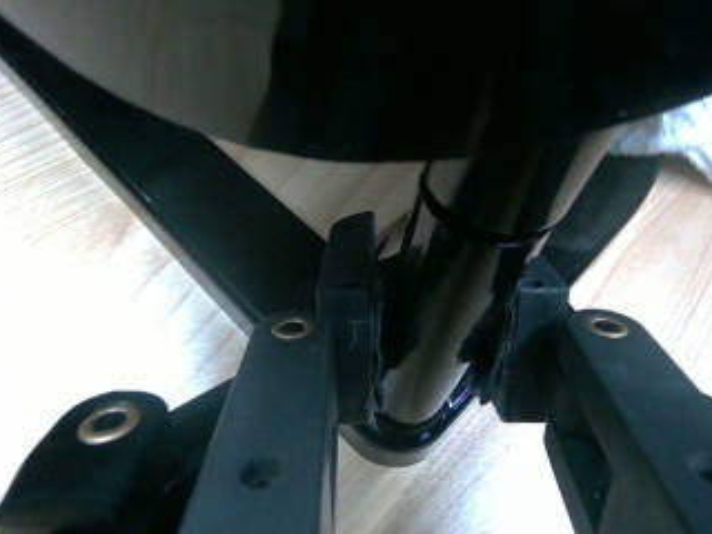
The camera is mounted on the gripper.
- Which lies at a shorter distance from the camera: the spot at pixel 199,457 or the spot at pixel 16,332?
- The spot at pixel 199,457
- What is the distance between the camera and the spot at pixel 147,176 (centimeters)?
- About 13.4 centimetres
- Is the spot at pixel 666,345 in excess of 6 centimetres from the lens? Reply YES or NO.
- YES
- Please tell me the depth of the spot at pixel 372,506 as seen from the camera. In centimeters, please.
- About 10.5 centimetres
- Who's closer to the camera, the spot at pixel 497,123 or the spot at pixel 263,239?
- The spot at pixel 497,123
